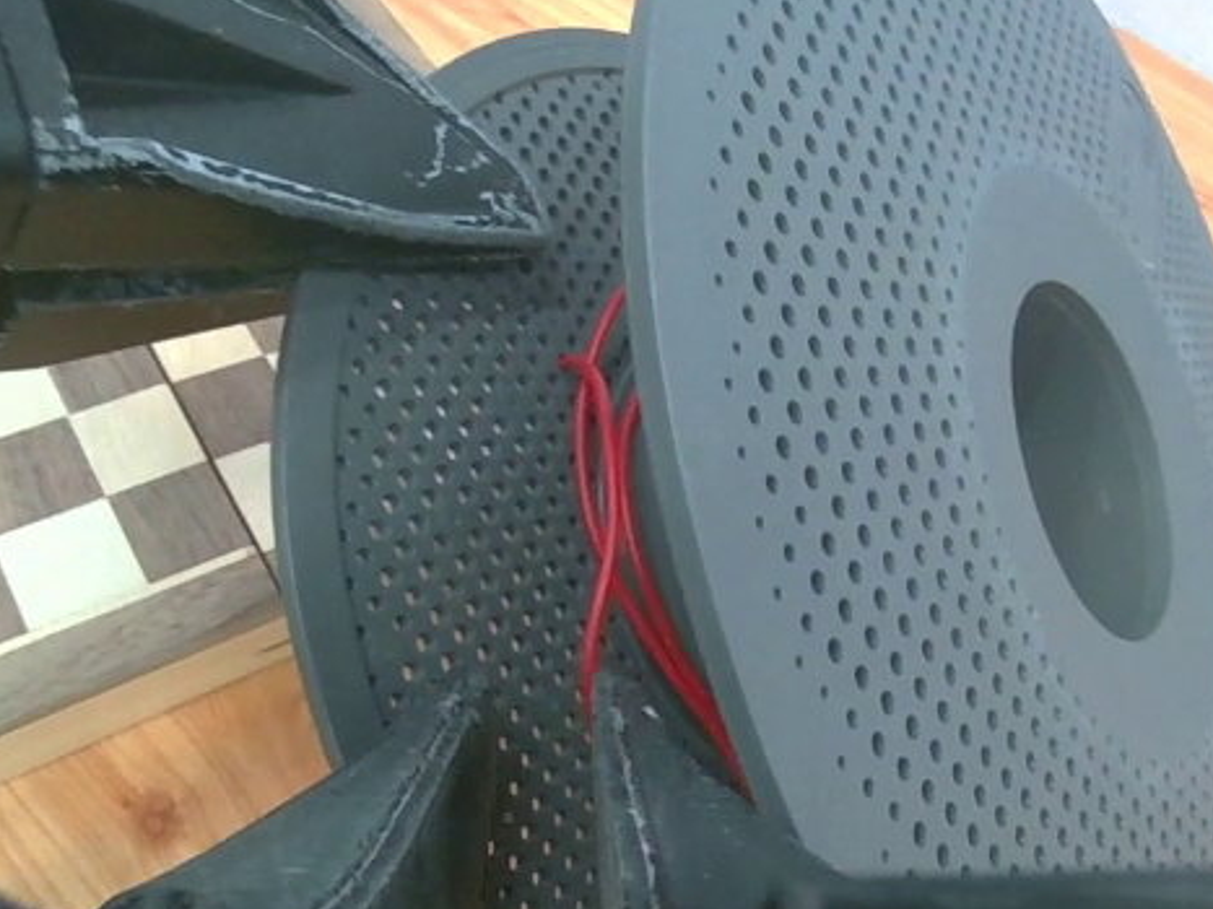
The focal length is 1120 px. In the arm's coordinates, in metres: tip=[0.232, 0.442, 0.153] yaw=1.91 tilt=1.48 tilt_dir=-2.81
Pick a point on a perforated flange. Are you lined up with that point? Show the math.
Perforated flange: pixel (435, 567)
Where the gripper would land if lowered straight down: (544, 697)
Gap right in the picture ~ -0.016 m
Gap up in the picture ~ 0.014 m
Picture right, in the arm's axes = (cos(yaw), sin(yaw)) = (cos(1.91), sin(1.91)) = (-0.333, 0.943)
Picture up, in the arm's axes = (-sin(yaw), cos(yaw)) = (-0.943, -0.333)
Move = gap right * picture right + gap up * picture up = -0.016 * (-0.333, 0.943) + 0.014 * (-0.943, -0.333) = (-0.008, -0.020) m
New position = tip + move = (0.232, 0.442) + (-0.008, -0.020) = (0.224, 0.422) m
Distance to move = sqrt((-0.008)**2 + (-0.020)**2) = 0.022 m
Lined up (within 0.02 m)? 0.022 >= 0.02, so no
